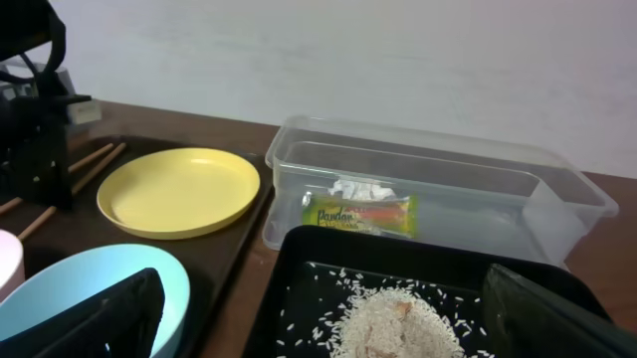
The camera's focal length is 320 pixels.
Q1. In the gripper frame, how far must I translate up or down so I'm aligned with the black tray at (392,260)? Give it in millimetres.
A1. down by 127

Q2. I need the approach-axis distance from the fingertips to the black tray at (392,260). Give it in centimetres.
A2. 17.5

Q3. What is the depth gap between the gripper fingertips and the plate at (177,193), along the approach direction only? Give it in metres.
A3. 0.283

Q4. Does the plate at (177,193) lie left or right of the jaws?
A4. left

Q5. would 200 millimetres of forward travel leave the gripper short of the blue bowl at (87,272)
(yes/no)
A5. no

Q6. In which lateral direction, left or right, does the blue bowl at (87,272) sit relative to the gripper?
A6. left

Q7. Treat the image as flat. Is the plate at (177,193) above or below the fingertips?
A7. above

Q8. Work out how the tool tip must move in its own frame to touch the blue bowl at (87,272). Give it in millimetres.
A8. left by 179, down by 100, forward by 123

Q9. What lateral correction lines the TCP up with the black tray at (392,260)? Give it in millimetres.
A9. right by 72

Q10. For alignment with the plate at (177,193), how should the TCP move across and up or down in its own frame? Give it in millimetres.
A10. left by 173, down by 113

